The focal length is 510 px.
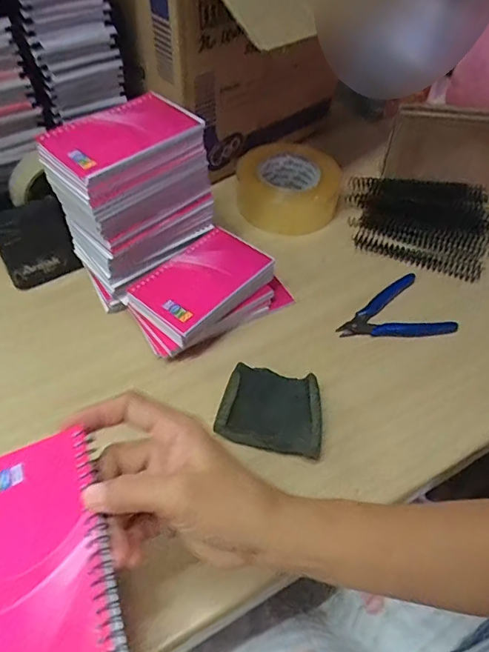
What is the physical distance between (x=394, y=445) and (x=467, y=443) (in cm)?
7.3

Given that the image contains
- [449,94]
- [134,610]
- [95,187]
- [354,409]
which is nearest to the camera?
[134,610]

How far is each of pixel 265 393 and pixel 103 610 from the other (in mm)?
241

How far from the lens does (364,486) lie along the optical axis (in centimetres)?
42.9

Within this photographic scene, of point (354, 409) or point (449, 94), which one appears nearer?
point (354, 409)

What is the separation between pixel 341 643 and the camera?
1.755ft

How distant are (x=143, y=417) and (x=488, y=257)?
51.4 cm

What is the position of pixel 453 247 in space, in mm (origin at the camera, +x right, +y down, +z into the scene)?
(261, -98, 631)

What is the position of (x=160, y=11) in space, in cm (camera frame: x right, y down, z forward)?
(-8.7, -32.5, 52.3)

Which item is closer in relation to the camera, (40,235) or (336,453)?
(336,453)

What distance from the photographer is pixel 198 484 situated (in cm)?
26.0

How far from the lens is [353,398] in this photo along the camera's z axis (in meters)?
0.49

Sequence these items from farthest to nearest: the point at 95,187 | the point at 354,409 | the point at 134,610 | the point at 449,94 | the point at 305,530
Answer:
the point at 449,94
the point at 354,409
the point at 95,187
the point at 134,610
the point at 305,530

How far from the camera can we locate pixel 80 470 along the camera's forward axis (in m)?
0.29

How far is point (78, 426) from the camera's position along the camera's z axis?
29.7cm

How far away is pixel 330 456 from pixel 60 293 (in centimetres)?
34.4

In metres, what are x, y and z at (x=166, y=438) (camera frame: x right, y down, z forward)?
(-0.045, 0.065, 0.290)

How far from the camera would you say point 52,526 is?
0.28m

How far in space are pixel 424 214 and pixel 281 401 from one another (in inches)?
14.44

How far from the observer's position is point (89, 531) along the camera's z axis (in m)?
0.27

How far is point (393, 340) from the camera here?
54.0cm

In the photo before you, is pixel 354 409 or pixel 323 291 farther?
pixel 323 291

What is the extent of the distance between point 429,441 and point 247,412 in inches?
6.74
